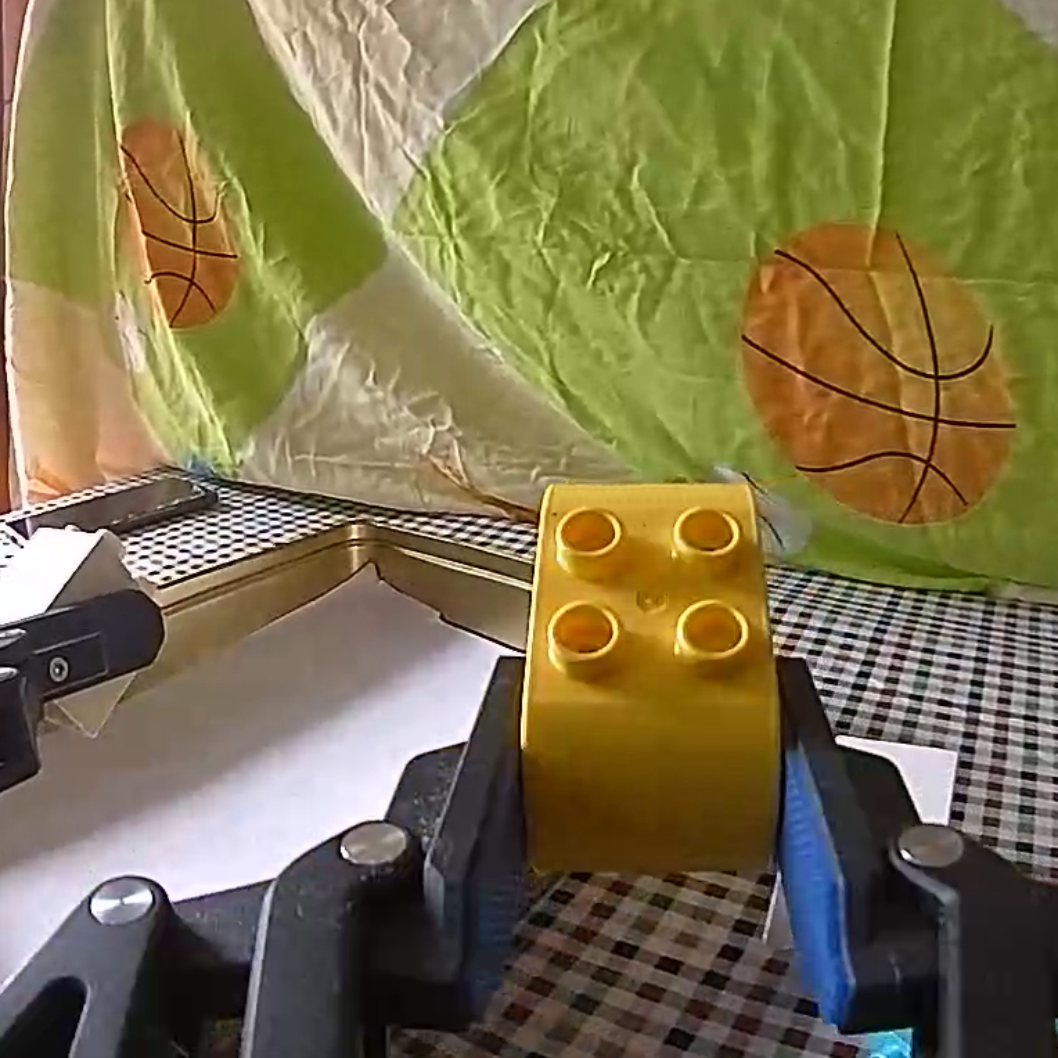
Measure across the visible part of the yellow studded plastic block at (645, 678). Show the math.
Real span ≈ 3.0 cm
Opposite edges: (525, 678), (774, 678)
Span in the image = 774 − 525 = 249 px
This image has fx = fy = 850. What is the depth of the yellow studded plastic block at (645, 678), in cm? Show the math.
Depth = focal length × real span ÷ span in the image = 850 × 3.0 ÷ 249 = 10.2 cm
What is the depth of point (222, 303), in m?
0.57
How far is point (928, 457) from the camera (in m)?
0.44
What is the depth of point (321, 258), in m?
0.55
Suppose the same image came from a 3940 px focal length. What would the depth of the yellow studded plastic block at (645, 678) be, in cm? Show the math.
Depth = focal length × real span ÷ span in the image = 3940 × 3.0 ÷ 249 = 47.5 cm
